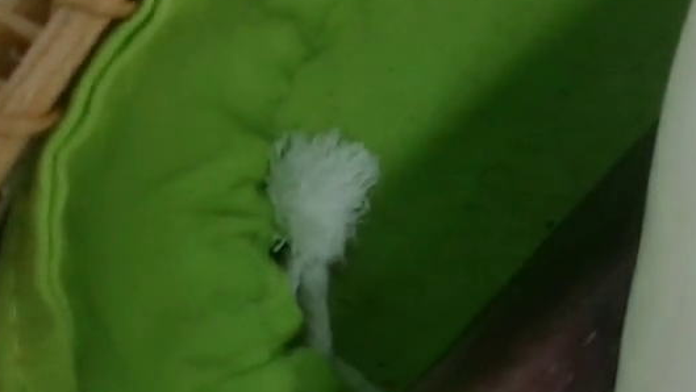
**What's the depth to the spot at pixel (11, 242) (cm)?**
13.9 centimetres

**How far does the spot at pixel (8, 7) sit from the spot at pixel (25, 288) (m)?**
0.032 metres

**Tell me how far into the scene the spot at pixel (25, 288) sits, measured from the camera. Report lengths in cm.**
14.0 centimetres

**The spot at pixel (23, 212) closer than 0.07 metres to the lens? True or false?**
false

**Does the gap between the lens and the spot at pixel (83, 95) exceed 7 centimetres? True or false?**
true

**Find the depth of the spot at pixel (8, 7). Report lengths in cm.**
13.5 centimetres

